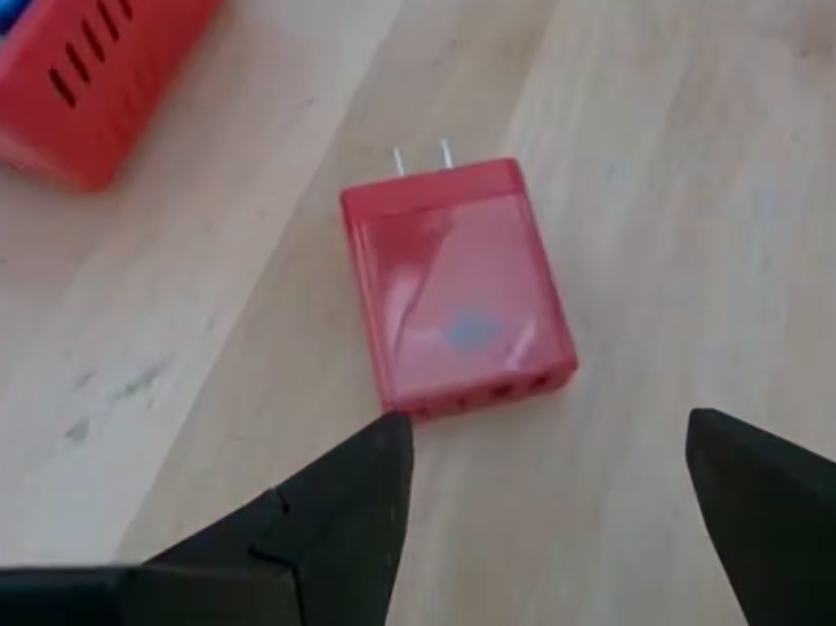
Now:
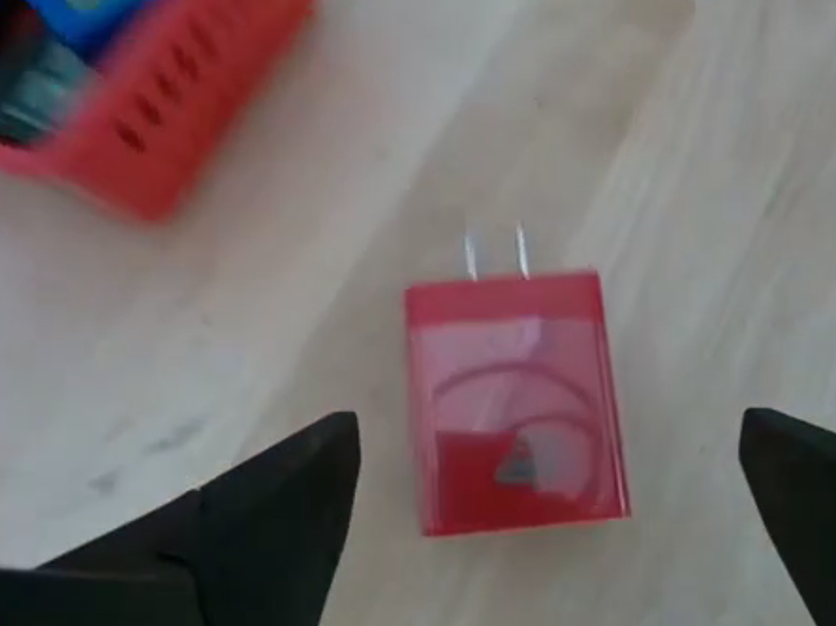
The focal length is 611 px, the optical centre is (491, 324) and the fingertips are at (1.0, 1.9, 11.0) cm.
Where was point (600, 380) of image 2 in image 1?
[530, 246]
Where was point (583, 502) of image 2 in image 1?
[531, 357]
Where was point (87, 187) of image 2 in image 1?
[20, 136]
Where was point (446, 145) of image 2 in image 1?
[367, 85]
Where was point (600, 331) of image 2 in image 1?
[524, 205]
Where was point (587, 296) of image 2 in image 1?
[508, 176]
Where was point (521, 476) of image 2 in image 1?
[468, 339]
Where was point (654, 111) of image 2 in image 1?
[559, 34]
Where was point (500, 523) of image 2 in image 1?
[455, 381]
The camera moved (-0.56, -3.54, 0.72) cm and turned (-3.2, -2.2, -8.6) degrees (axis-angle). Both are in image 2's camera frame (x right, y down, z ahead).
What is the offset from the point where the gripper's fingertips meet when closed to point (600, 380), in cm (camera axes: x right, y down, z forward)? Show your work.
Same point in image 1: (530, 246)
Lens distortion: small
Corrected for the turn = (530, 246) rotated by (3.2, 2.2, 8.6) degrees = (568, 219)
Shift in y = 219 − 380 = -161 px
Pixels from centre = 219 − 324 = -105 px
Depth = (focal length × move down − pixels from centre × move ahead) ÷ shift = (611 × (-3.54) − (-105) × 0.72) ÷ (-161) = (-2162.94 − (-75.6)) ÷ (-161) = -2087.34 ÷ (-161) = 13.0 cm
Right of the camera = (x − centre x) × depth ÷ focal length = (600 − 491) × 13.0 ÷ 611 = 2.3 cm
Down from the camera = (y − centre y) × depth ÷ focal length = (380 − 324) × 13.0 ÷ 611 = 1.2 cm
From the fingertips = (right, down, depth) − fingertips = (2.3, 1.2, 13.0) − (1.0, 1.9, 11.0) = (1.3, -0.7, 2.0) cm
Would the fingertips close on that exact spot? no
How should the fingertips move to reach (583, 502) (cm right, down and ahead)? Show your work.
Same point in image 1: (531, 357)
Lens distortion: small
Corrected for the turn = (531, 357) rotated by (3.2, 2.2, 8.6) degrees = (552, 330)
Shift in y = 330 − 502 = -172 px
Pixels from centre = 330 − 324 = 6 px
Depth = (focal length × move down − pixels from centre × move ahead) ÷ shift = (611 × (-3.54) − 6 × 0.72) ÷ (-172) = (-2162.94 − 4.32) ÷ (-172) = -2167.26 ÷ (-172) = 12.6 cm
Right of the camera = (x − centre x) × depth ÷ focal length = (583 − 491) × 12.6 ÷ 611 = 1.9 cm
Down from the camera = (y − centre y) × depth ÷ focal length = (502 − 324) × 12.6 ÷ 611 = 3.7 cm
From the fingertips = (right, down, depth) − fingertips = (1.9, 3.7, 12.6) − (1.0, 1.9, 11.0) = (0.9, 1.8, 1.6) cm
Would the fingertips close on that exact spot? no
